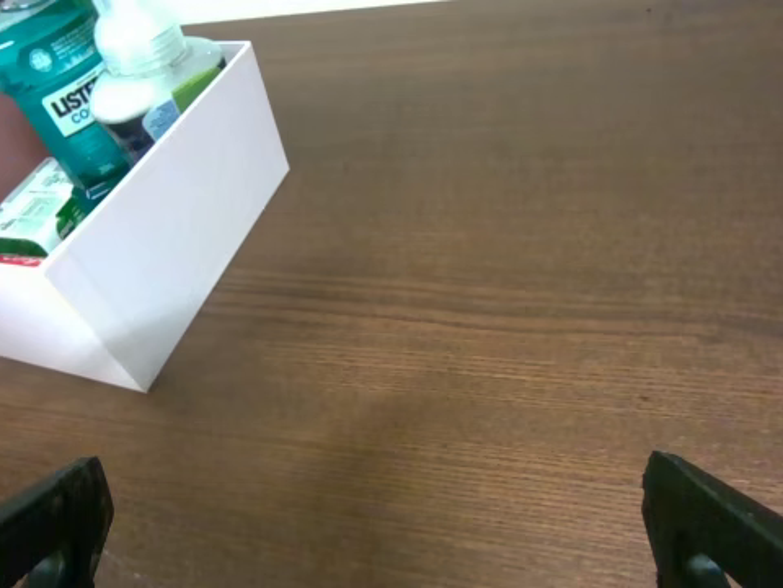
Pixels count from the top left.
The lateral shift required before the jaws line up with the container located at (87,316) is 5 inches to the left.
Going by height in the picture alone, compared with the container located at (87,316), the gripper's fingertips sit lower.
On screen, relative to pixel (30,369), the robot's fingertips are lower.
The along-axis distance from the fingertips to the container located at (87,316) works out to 5 inches.
